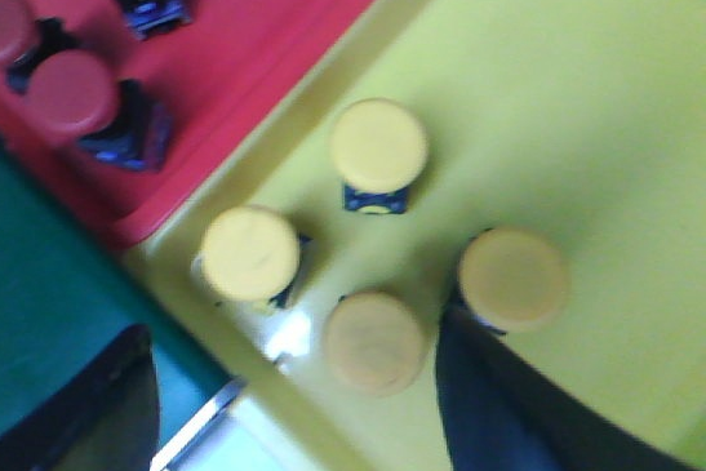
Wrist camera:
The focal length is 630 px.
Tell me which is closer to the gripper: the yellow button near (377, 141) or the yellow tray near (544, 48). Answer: the yellow button
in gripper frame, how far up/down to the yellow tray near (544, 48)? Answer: up: 0.027 m
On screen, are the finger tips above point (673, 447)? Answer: yes
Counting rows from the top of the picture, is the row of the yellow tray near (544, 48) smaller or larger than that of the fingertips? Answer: smaller
